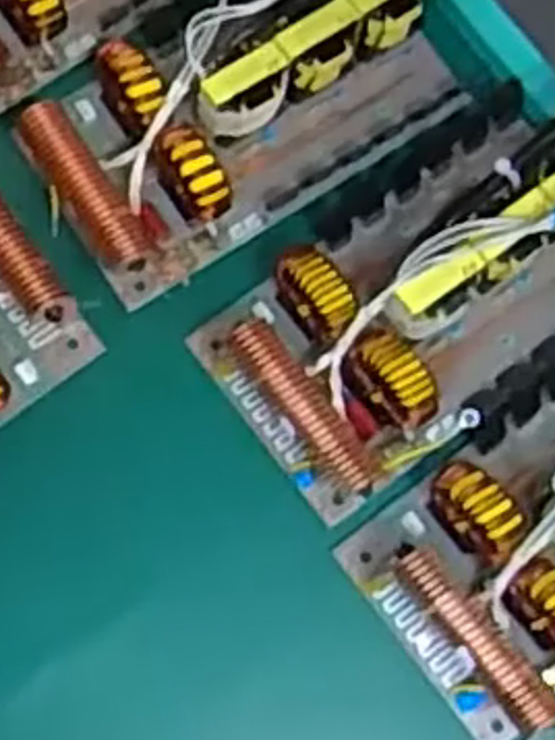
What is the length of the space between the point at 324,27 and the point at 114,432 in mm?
239

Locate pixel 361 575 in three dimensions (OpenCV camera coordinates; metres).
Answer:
(0.042, 0.104, 0.626)

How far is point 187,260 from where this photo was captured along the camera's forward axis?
25.90 inches

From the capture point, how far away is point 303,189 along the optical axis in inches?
26.09

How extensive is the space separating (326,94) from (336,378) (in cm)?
16.9

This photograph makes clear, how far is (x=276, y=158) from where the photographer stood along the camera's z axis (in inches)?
26.52

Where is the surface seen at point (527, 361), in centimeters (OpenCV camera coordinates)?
(13.0, -0.4, 65.4)

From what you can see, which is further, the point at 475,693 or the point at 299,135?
the point at 299,135

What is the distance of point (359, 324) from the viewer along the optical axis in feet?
2.022

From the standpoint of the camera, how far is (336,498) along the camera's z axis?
2.057 feet

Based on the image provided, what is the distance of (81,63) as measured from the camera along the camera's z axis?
67.7cm

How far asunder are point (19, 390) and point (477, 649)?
0.857 feet

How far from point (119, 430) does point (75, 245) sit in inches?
4.01

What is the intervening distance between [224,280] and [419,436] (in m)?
0.132

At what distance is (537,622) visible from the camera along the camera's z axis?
0.613 metres

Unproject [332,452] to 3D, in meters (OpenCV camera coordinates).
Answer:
(0.026, 0.040, 0.591)

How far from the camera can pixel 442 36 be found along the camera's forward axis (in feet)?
2.285

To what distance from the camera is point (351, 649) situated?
2.071 ft

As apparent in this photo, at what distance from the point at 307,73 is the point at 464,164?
0.101 metres

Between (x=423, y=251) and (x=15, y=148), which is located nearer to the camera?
(x=423, y=251)
